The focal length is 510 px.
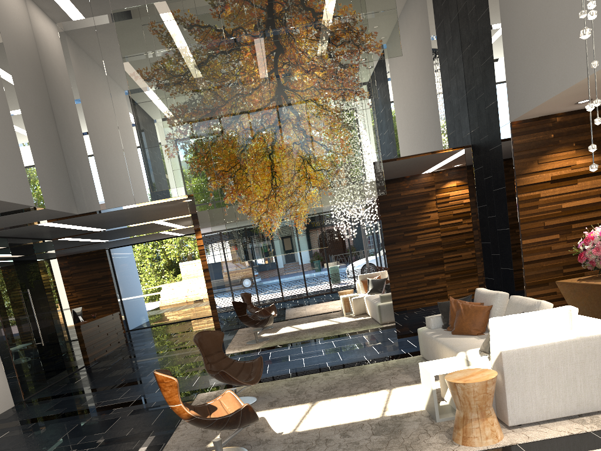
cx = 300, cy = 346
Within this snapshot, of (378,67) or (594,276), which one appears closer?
(594,276)

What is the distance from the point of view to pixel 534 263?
6.74 metres

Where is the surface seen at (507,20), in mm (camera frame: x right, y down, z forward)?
(2470, -3883, 6026)

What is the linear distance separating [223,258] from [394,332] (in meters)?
2.98

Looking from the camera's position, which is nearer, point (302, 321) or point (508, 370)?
point (508, 370)

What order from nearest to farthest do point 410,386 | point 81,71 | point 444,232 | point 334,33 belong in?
point 410,386 < point 334,33 < point 81,71 < point 444,232

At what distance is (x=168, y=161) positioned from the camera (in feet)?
22.4

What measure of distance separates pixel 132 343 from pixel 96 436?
8.19 m

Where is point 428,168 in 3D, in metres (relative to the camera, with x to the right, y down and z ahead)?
(2.51, -3.51, 9.96)

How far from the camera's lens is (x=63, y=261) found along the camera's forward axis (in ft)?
54.2

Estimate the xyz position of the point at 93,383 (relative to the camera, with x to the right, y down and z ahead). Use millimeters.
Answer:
(-3717, 655, 9066)

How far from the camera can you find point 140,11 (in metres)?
6.47

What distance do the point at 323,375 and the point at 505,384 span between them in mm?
3091

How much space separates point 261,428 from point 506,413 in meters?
2.33

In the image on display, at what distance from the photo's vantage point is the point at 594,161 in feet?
21.4

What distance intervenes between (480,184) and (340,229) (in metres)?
2.21

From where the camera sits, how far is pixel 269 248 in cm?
706

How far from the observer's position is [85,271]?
653 inches

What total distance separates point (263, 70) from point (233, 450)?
499 centimetres

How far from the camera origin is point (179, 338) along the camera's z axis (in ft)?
42.9

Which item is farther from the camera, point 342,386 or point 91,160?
point 91,160

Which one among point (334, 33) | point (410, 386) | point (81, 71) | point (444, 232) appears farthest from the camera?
point (444, 232)

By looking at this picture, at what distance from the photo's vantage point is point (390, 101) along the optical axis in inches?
300
